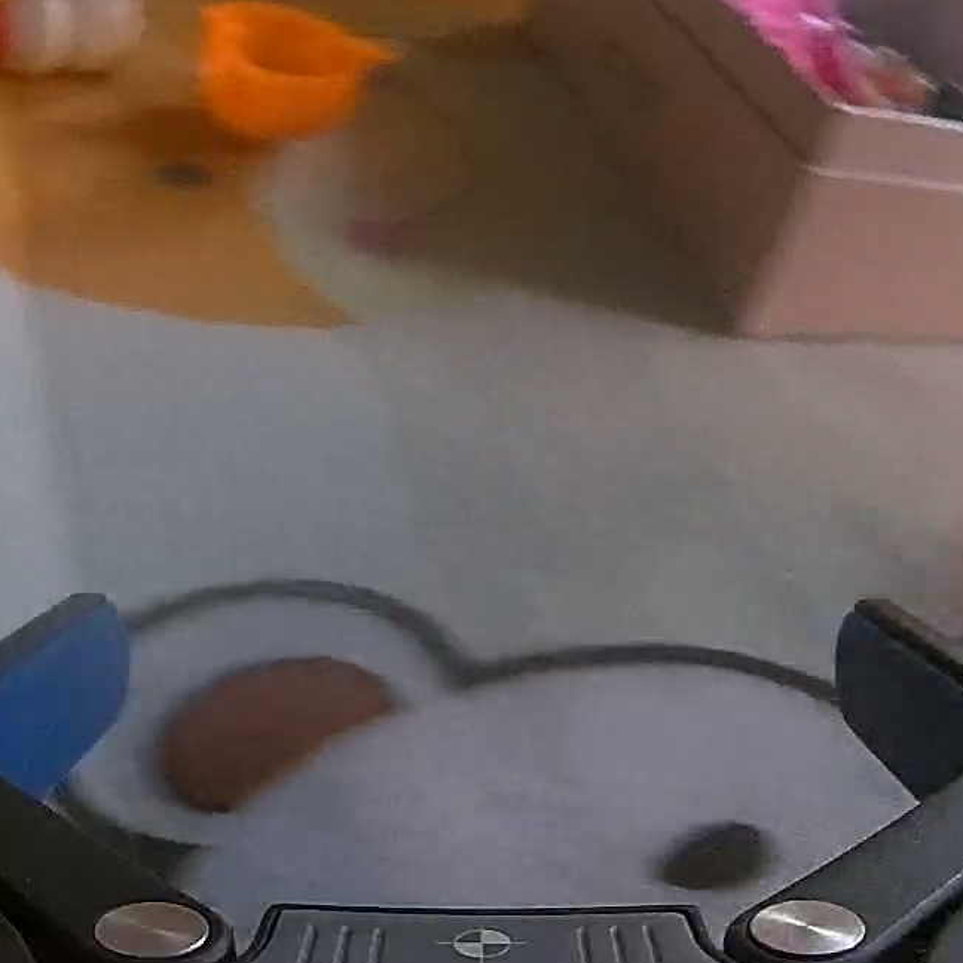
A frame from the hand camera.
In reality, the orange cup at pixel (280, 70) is 4.7 centimetres wide.
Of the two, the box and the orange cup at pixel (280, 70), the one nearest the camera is the box.
